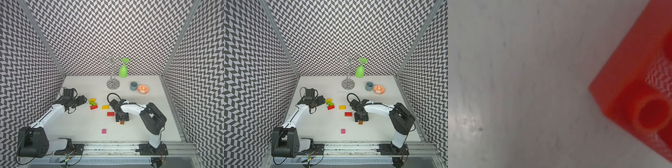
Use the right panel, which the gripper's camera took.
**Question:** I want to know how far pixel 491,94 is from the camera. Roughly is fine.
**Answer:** approximately 7 cm

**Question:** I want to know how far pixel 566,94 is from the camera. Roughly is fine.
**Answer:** approximately 7 cm

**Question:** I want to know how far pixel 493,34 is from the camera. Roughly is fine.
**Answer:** approximately 6 cm

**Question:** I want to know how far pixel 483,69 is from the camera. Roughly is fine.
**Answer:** approximately 6 cm

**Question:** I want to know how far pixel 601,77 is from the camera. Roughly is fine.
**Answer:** approximately 7 cm

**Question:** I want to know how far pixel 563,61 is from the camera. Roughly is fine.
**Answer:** approximately 7 cm

